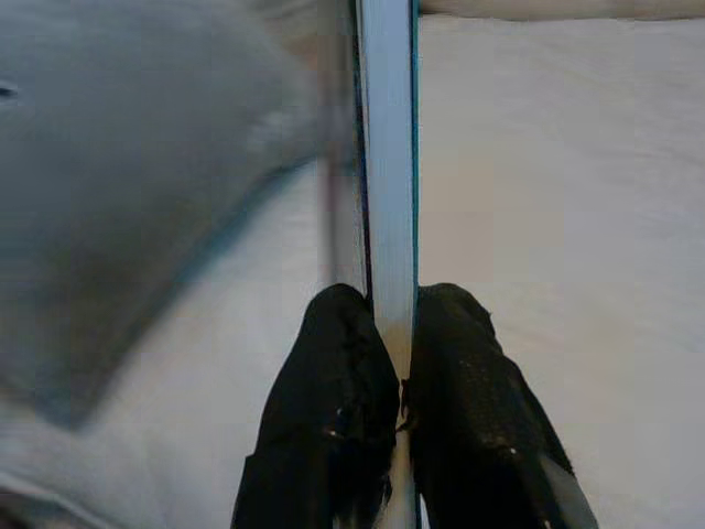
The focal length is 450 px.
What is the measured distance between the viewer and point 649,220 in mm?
455

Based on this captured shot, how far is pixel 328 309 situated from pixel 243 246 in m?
0.374

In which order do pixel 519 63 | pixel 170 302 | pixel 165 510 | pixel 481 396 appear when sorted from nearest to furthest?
pixel 481 396 < pixel 165 510 < pixel 170 302 < pixel 519 63

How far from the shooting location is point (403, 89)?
7.3 cm

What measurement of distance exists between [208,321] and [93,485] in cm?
13.5

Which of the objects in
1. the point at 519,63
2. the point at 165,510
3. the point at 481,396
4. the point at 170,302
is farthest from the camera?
the point at 519,63

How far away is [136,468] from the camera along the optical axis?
0.292 m

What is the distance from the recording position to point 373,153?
0.075 metres

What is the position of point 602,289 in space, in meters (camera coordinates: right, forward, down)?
(0.211, 0.384, 0.026)

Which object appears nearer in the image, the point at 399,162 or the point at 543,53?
the point at 399,162

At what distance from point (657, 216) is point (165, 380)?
492mm

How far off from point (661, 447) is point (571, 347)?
0.273 feet

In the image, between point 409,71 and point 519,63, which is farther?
point 519,63

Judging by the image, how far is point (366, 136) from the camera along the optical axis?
75 mm

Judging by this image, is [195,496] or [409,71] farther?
[195,496]

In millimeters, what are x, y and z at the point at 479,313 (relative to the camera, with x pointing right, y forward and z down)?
(23, 83, 10)

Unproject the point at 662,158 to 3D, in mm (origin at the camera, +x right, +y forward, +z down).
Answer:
(380, 553, -126)

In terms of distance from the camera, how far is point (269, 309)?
37.9 cm

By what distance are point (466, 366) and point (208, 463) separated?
27.5cm

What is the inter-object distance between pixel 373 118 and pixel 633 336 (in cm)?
35.0

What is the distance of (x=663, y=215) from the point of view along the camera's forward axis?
46.2cm

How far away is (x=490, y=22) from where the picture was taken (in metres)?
1.039

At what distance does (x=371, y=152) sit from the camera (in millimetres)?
75
